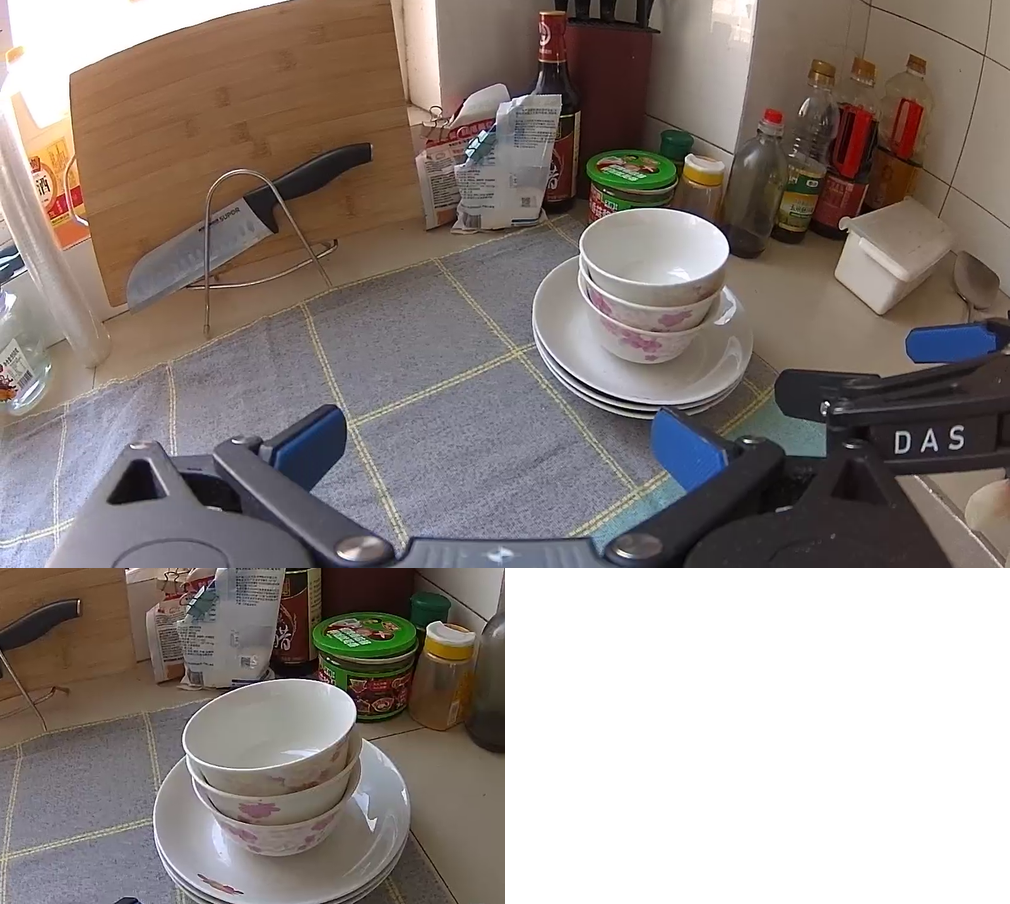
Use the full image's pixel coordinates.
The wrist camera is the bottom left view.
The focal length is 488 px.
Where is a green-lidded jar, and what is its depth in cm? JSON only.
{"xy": [365, 666], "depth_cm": 44.1}
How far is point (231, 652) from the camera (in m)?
0.50
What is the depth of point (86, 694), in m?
0.54
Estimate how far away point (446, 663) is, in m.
0.43
